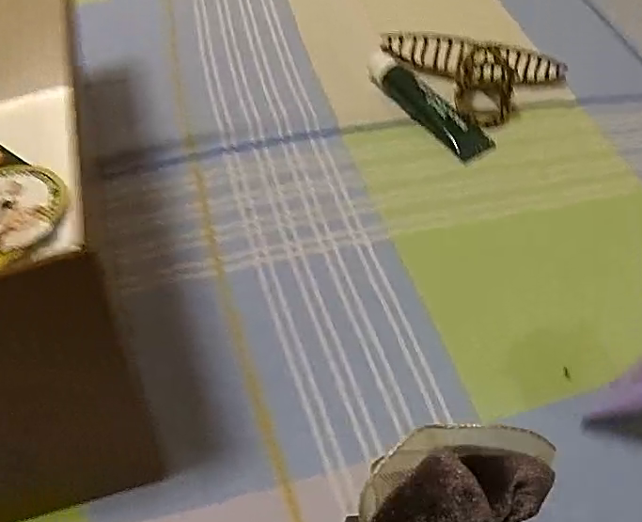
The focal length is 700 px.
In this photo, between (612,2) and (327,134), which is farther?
(612,2)

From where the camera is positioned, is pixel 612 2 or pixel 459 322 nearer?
pixel 459 322

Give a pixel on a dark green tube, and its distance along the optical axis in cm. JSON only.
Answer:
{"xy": [444, 107], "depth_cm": 36.1}

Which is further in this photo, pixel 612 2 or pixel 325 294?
pixel 612 2

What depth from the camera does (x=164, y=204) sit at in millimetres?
317

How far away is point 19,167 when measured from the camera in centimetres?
32.8

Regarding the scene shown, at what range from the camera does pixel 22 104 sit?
0.36 meters

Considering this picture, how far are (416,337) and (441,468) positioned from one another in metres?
0.15

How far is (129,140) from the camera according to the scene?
34.5cm

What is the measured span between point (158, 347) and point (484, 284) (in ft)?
0.45

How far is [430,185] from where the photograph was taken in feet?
1.10

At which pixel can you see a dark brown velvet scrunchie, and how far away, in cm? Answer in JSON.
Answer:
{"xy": [448, 517], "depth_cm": 12.5}

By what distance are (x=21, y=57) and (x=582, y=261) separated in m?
0.31

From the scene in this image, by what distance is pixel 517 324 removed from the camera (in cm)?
28.2

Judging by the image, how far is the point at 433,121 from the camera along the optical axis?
0.36 m

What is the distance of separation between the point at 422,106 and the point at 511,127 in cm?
5.1

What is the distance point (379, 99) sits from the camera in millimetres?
378

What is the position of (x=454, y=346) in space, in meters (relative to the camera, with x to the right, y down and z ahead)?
(0.053, 0.034, 0.273)

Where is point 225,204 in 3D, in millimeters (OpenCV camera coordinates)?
(-44, -26, 319)
